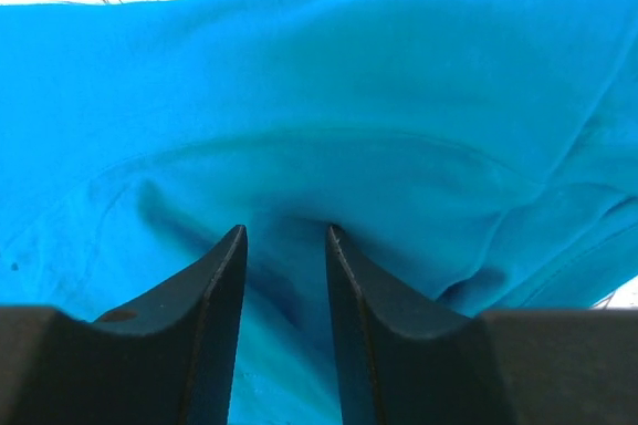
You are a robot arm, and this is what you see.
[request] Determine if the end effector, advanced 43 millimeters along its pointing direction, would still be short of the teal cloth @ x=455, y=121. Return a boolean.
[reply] false
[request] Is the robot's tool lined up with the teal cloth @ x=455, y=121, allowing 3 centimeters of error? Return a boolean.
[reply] false
